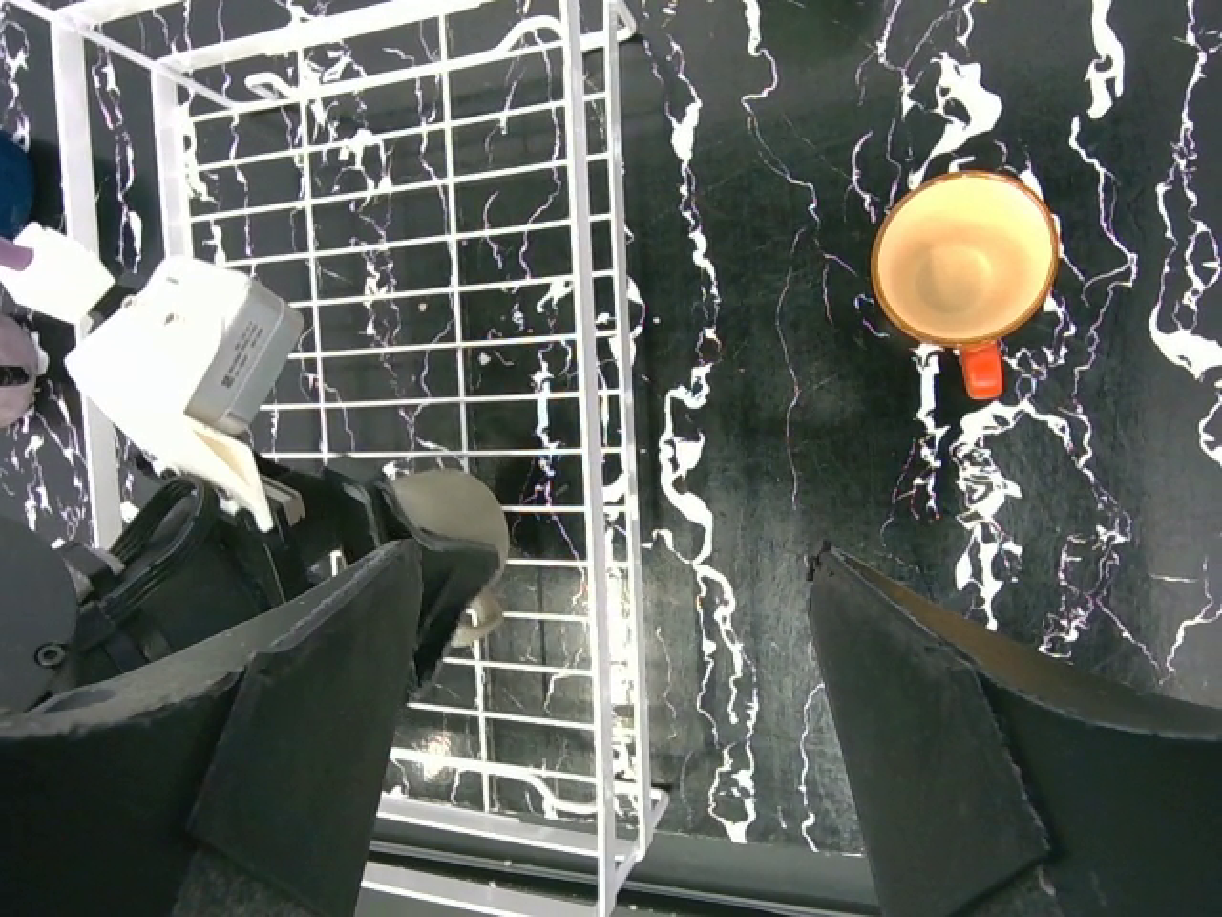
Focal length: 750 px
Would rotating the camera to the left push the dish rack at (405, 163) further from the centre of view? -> no
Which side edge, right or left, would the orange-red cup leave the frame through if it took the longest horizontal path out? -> left
